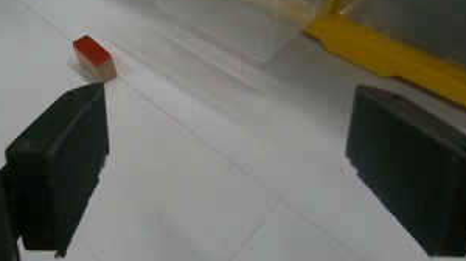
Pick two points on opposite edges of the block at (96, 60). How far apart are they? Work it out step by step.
True span ≈ 4.0 cm
Endpoints: (77, 41), (112, 76)
Span in pixels = √((112 - 77)² + (76 - 41)²) = 49 px
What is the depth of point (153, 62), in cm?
28.2
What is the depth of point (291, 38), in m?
0.246
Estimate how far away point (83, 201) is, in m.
0.080
